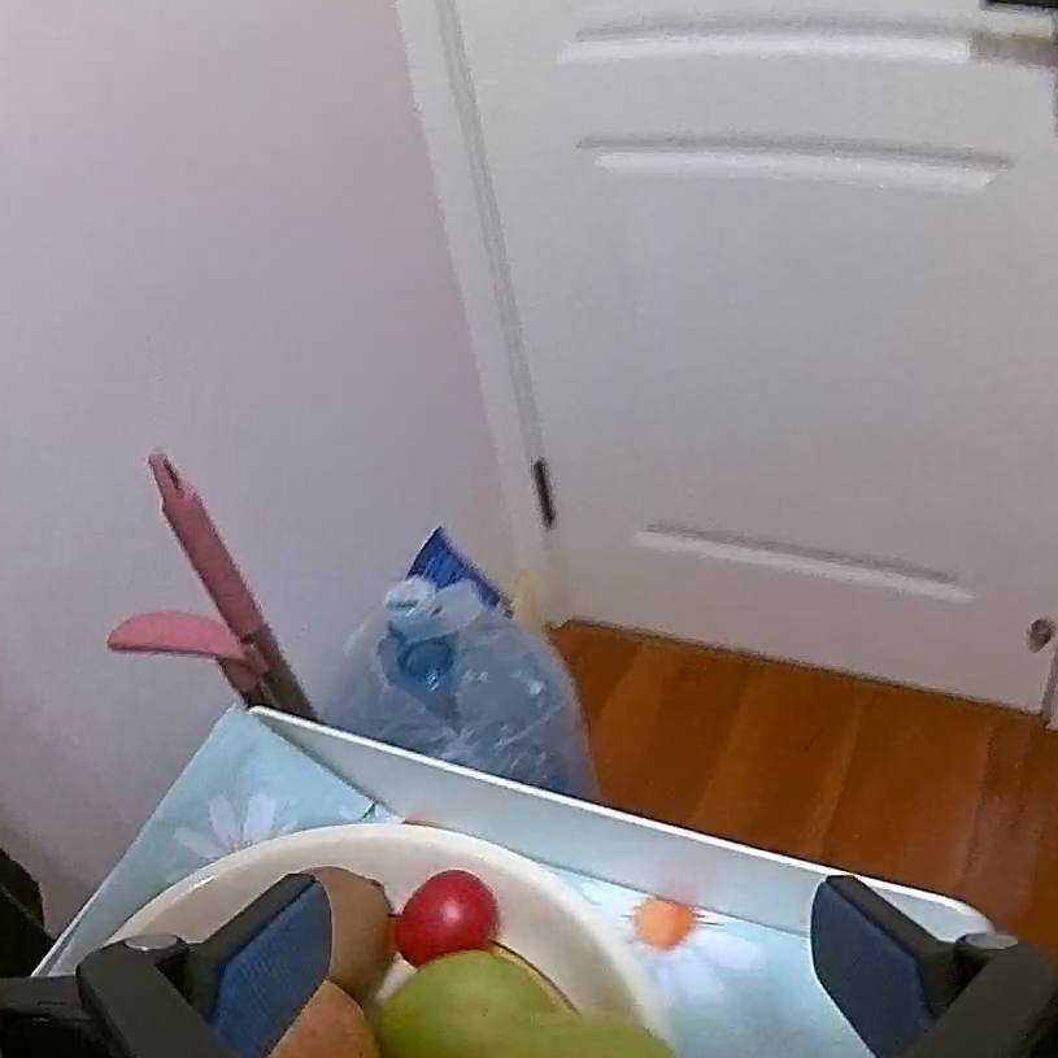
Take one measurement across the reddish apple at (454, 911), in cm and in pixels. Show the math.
True size ≈ 3.3 cm
Opposite edges: (394, 927), (496, 901)
Size in pixels = √((496 - 394)² + (927 - 901)²) = 105 px
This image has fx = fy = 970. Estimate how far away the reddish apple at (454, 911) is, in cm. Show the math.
Depth = focal length · true size / size in pixels = 970 · 3.3 / 105 = 30.5 cm
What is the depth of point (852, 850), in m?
1.20
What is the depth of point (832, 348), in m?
1.07
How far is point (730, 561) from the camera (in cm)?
136.6
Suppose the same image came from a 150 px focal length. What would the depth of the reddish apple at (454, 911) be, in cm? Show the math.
Depth = focal length · true size / size in pixels = 150 · 3.3 / 105 = 4.7 cm
